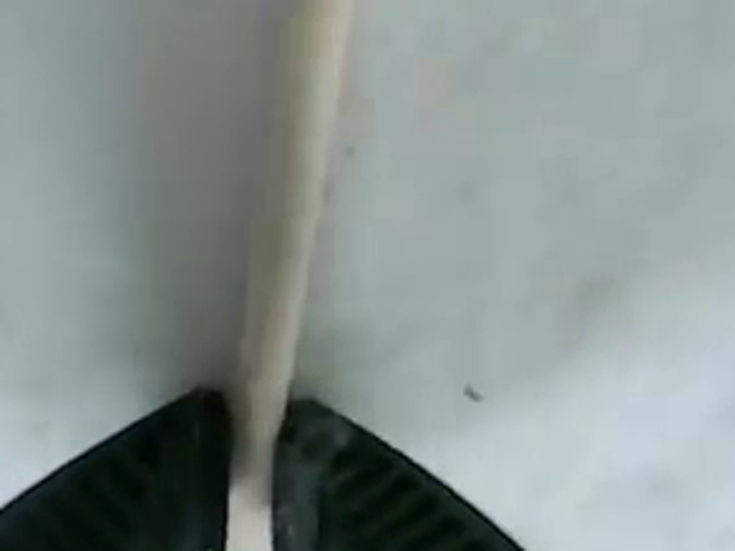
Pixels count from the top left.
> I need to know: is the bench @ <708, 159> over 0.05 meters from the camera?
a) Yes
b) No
a
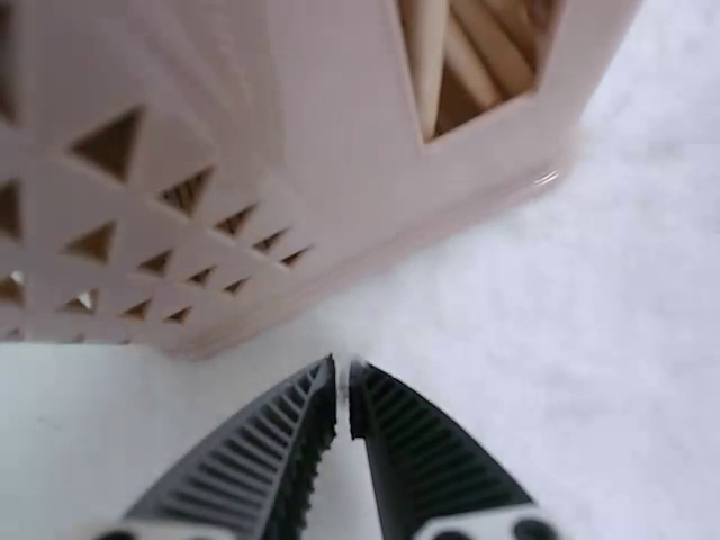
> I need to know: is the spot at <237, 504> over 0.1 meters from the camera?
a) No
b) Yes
a
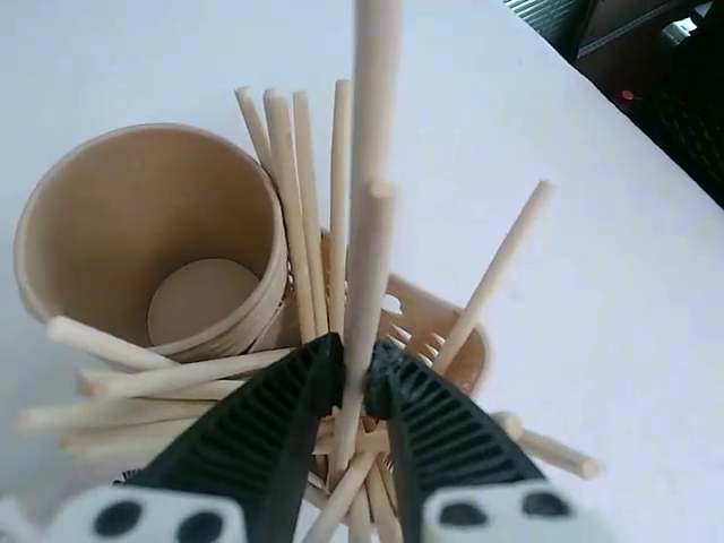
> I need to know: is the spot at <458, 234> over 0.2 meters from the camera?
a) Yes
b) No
a
